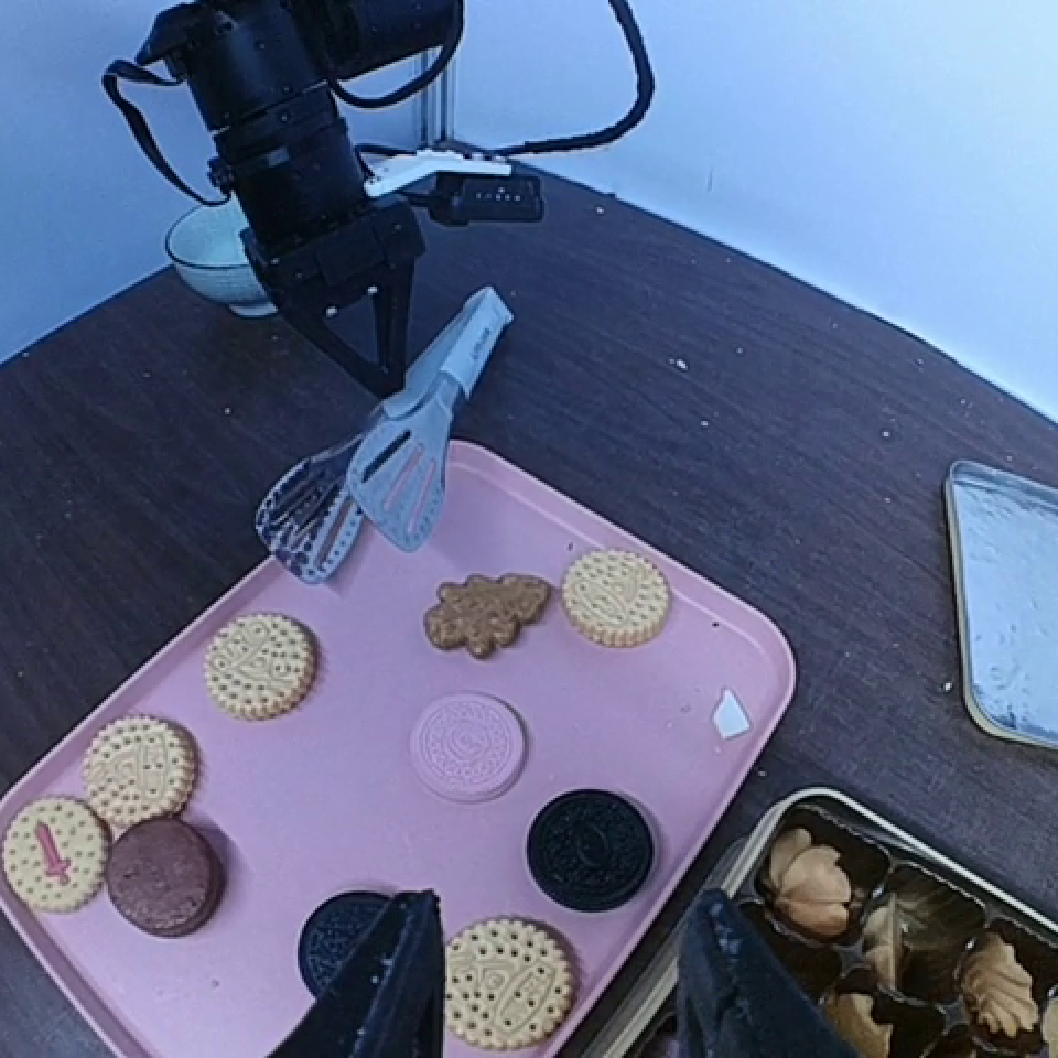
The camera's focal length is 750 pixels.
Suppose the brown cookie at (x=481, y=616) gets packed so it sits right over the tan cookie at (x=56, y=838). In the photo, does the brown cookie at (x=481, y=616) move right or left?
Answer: left
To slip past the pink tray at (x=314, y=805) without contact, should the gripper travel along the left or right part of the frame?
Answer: right
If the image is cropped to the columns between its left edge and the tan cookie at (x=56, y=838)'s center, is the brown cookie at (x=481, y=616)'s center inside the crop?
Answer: no
